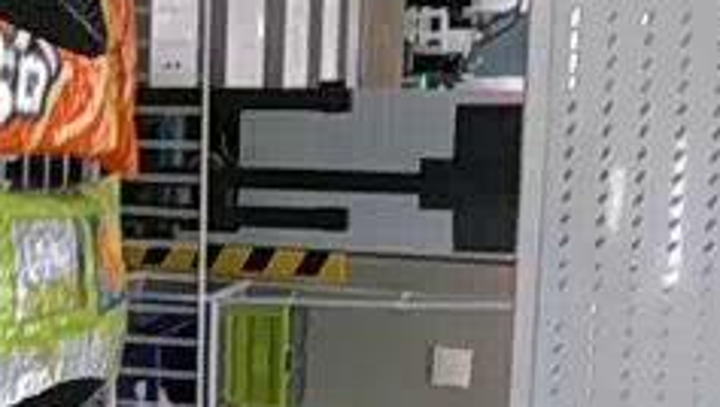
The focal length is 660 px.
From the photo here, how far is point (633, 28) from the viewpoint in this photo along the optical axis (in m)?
0.47

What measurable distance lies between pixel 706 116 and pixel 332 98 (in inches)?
50.62

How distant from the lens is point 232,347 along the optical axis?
1923 millimetres

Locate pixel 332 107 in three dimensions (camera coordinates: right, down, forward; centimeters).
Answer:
(-7.0, -24.6, 170.3)

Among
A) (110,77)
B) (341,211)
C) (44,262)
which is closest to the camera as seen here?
(44,262)

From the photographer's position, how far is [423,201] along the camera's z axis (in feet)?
4.54

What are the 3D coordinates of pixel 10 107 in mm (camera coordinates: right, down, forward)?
(-194, -53, 367)

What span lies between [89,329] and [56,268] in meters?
0.05

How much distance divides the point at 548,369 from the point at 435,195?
0.90m

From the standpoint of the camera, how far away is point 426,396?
85.50 inches

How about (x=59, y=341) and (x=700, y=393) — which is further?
(x=700, y=393)

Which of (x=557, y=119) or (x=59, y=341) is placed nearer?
(x=59, y=341)

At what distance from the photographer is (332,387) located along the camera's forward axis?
7.316 feet

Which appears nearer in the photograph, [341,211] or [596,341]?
[596,341]

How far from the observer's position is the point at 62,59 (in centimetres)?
40.0

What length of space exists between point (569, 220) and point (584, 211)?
0.01 m

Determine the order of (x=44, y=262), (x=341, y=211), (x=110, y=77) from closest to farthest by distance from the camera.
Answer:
(x=44, y=262) < (x=110, y=77) < (x=341, y=211)

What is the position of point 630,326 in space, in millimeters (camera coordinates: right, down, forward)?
(203, 93, 490)

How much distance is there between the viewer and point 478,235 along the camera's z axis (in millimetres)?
1495

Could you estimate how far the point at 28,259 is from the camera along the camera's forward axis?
364 mm

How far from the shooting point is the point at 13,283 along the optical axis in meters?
0.35

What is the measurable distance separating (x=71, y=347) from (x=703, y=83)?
0.46 metres

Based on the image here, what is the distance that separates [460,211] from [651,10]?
0.98m
